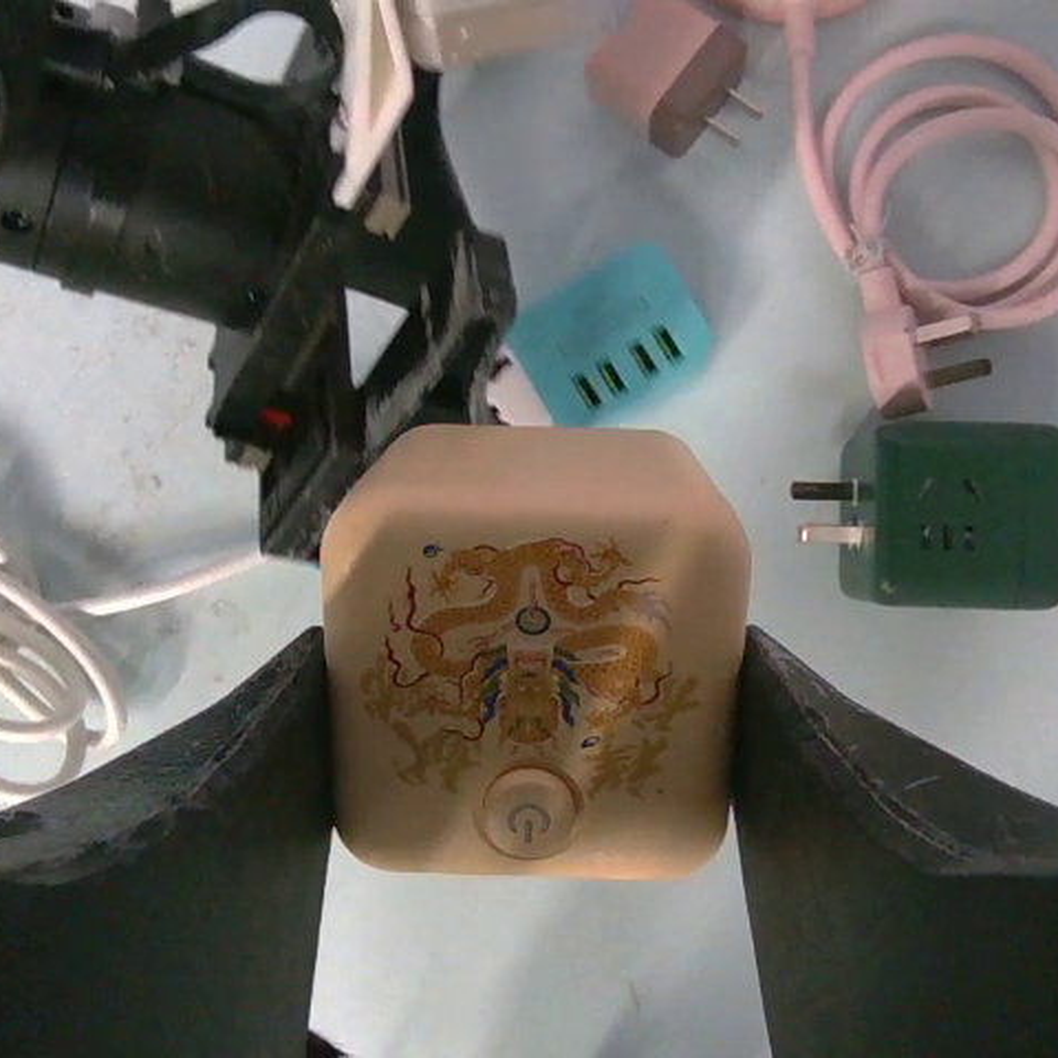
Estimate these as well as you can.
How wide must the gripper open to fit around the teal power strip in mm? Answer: 61mm.
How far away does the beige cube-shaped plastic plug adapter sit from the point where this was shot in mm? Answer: 120mm.
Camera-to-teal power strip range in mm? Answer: 321mm.
